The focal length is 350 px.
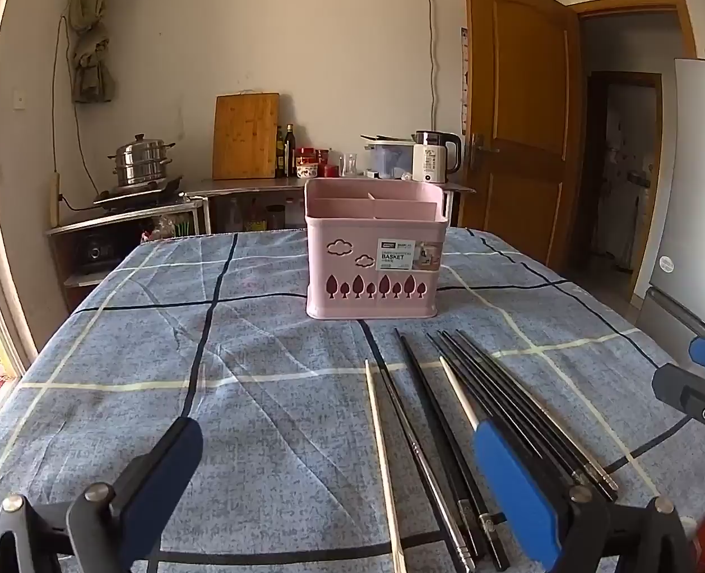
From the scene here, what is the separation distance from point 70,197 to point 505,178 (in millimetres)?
2056

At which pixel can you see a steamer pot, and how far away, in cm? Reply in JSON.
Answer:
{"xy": [142, 160], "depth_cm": 116.6}

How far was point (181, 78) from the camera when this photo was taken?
1.324 m

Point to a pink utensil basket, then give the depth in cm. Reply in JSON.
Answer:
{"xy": [374, 256], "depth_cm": 34.8}

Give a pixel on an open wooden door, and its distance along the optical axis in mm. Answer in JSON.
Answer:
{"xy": [520, 116], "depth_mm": 1404}

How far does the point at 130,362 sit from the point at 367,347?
0.227 m

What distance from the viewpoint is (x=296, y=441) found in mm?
211

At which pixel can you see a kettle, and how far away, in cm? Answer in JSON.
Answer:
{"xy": [434, 156], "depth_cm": 131.5}

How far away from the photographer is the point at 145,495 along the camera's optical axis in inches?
2.25

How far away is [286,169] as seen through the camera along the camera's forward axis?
1584mm

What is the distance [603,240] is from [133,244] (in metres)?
3.943

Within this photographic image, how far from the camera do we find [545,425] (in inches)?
8.72

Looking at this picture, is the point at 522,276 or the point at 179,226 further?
the point at 179,226

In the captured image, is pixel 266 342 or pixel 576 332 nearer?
pixel 266 342

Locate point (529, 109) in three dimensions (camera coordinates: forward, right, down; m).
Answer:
(1.396, 0.886, -0.906)

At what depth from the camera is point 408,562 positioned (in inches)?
5.21

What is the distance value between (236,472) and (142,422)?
9.1 centimetres

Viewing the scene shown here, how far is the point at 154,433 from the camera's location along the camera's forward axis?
0.197m

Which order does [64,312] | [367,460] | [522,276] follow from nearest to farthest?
1. [367,460]
2. [522,276]
3. [64,312]

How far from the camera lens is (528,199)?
5.238 ft

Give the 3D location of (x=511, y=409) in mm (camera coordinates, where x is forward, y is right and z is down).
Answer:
(243, 129, 95)

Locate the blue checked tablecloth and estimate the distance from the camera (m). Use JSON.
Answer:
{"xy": [258, 414], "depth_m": 0.227}
